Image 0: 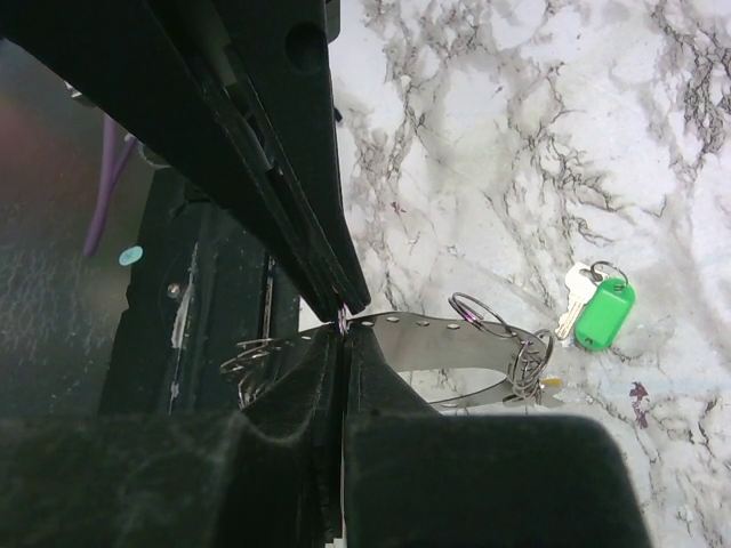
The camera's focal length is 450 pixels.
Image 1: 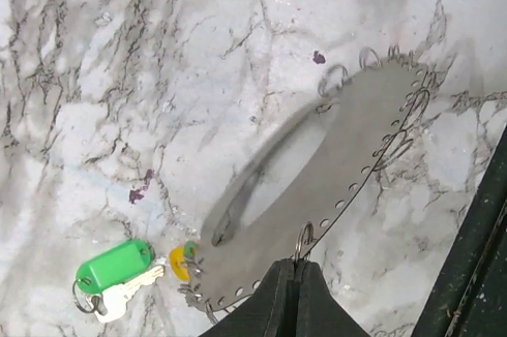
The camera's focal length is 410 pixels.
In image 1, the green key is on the left.
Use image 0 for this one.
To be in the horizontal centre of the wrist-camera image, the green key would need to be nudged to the left.
